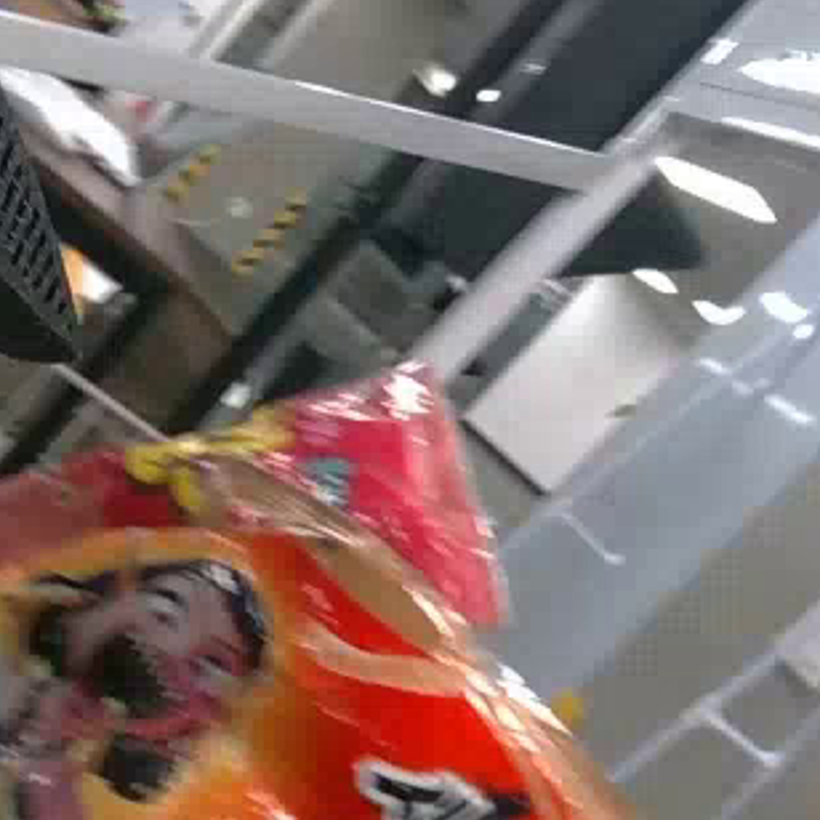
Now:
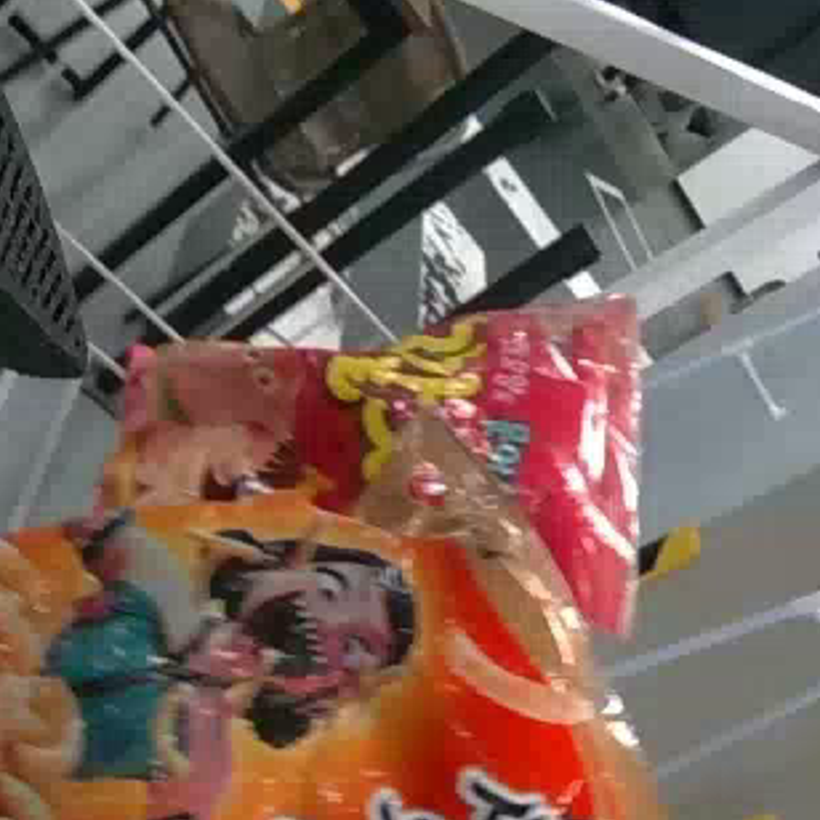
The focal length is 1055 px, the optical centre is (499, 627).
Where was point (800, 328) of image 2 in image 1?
[612, 477]
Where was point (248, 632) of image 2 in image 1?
[83, 686]
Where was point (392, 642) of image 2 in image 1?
[246, 651]
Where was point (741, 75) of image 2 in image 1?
[466, 128]
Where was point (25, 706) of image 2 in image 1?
out of view
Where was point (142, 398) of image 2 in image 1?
out of view
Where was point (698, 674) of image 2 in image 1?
out of view
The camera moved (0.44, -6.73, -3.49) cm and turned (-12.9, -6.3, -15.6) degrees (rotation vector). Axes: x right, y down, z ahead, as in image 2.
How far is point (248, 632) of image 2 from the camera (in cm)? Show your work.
Match in image 1: (83, 686)
Lens distortion: small
Corrected for the turn = (83, 686) rotated by (12.9, 6.3, 15.6) degrees = (234, 353)
Shift in y = 353 - 632 = -279 px
Pixels from centre = 353 - 627 = -274 px
Depth = (focal length * move down - pixels from centre * move ahead) / shift = (1055 * (-6.73) - (-274) * (-3.49)) / (-279) = (-7100.15 - 956.26) / (-279) = -8056.41 / (-279) = 28.9 cm
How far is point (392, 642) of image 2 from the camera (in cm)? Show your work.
Match in image 1: (246, 651)
Lens distortion: small
Corrected for the turn = (246, 651) rotated by (12.9, 6.3, 15.6) degrees = (395, 361)
Shift in y = 361 - 642 = -281 px
Pixels from centre = 361 - 627 = -266 px
Depth = (focal length * move down - pixels from centre * move ahead) / shift = (1055 * (-6.73) - (-266) * (-3.49)) / (-281) = (-7100.15 - 928.34) / (-281) = -8028.49 / (-281) = 28.6 cm
